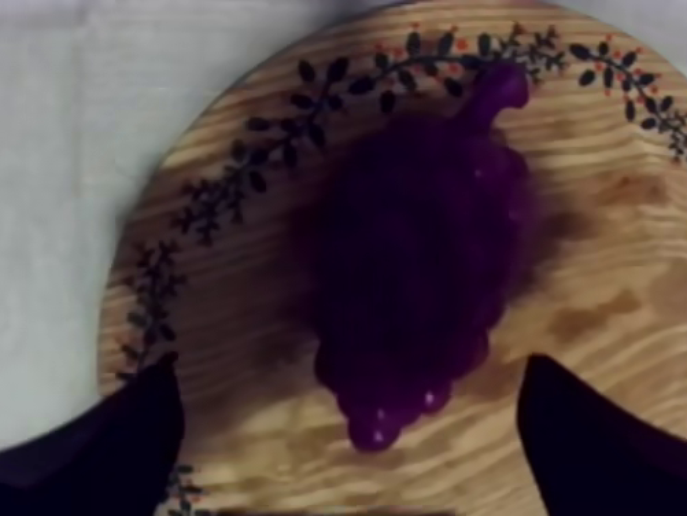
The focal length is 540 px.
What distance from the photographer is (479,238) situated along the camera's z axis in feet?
0.46

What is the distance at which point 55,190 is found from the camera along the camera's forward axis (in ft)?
0.56

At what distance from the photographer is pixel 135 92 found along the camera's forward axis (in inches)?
6.49

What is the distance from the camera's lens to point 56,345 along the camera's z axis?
0.19m

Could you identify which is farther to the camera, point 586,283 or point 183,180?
point 586,283

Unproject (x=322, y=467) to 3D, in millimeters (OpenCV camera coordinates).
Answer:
(-9, 87, 210)

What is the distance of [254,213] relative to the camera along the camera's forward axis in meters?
0.18

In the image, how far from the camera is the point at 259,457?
20.5 cm

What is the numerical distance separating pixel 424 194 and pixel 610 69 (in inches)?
3.76

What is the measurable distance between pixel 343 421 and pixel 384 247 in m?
0.09

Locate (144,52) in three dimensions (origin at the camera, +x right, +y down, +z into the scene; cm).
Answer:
(-6.8, -6.9, 16.1)

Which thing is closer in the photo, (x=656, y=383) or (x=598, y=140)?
(x=598, y=140)

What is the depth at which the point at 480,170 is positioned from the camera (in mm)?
139

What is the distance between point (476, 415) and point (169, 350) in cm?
12.5

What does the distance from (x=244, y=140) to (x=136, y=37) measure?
54 mm

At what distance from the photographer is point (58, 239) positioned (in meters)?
0.18

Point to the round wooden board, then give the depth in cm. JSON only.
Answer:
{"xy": [636, 275], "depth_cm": 19.6}
